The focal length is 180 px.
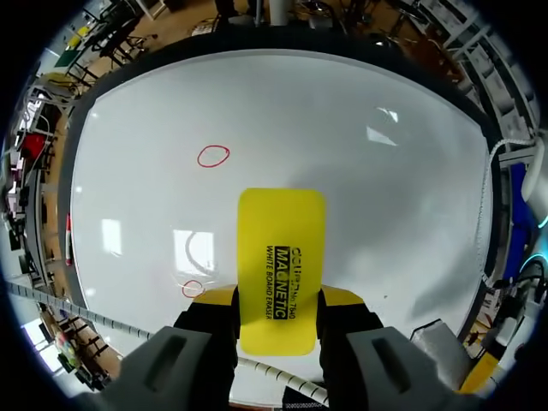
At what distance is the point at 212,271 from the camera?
0.582ft

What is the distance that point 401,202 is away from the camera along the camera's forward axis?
0.171 meters

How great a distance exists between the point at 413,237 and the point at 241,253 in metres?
0.199

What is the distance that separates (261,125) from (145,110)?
181mm

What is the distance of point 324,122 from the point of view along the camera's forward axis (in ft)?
0.563

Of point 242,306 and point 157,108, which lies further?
point 157,108

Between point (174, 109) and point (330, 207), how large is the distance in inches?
8.80

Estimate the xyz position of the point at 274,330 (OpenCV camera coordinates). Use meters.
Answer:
(-0.002, 0.067, 0.083)

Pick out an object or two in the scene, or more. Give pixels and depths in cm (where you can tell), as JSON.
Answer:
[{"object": "red ring", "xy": [213, 155]}, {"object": "eraser", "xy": [282, 265], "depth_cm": 8.7}]

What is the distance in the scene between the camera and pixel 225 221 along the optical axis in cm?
17.6

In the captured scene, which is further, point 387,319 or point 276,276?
point 387,319

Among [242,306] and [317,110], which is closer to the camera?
[242,306]

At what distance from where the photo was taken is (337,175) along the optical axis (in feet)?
0.566

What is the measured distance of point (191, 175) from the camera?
0.176 m

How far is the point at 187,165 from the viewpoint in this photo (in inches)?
6.94

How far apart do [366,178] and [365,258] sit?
8.5cm

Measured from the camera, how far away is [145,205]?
0.178 m

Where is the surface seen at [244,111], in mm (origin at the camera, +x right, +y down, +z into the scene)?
(-37, -107, 174)
